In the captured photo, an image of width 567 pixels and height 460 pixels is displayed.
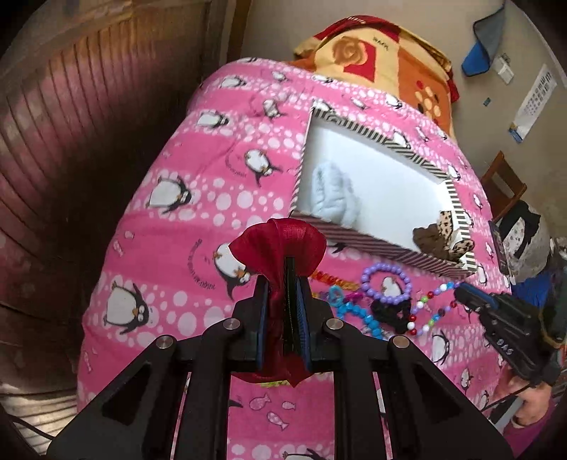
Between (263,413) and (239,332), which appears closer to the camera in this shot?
(239,332)

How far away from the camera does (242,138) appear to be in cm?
28.8

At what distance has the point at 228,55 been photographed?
1.779 feet

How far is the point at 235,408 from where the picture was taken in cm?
14.4

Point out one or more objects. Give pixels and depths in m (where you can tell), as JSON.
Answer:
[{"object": "dark wooden wall", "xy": [71, 124]}, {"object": "wooden chair", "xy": [503, 184]}, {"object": "red bow hair clip", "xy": [279, 241], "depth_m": 0.117}, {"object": "penguin-print pink blanket", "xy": [198, 212], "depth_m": 0.223}]

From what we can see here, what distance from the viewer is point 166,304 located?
0.172 m

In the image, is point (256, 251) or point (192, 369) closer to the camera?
point (192, 369)

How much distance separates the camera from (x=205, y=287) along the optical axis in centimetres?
19.1

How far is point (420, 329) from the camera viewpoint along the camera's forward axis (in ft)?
0.728

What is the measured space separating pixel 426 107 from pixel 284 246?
0.691 metres

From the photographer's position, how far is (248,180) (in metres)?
0.258

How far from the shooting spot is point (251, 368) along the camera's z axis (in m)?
0.067

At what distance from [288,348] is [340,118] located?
35.6 cm

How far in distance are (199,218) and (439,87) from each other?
0.829 metres

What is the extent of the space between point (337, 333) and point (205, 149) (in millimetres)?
265

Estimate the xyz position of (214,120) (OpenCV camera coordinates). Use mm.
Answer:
(-97, -165, 285)

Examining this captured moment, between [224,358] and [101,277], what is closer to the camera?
[224,358]

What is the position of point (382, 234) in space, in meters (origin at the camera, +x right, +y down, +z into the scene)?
(0.139, 0.003, 0.274)
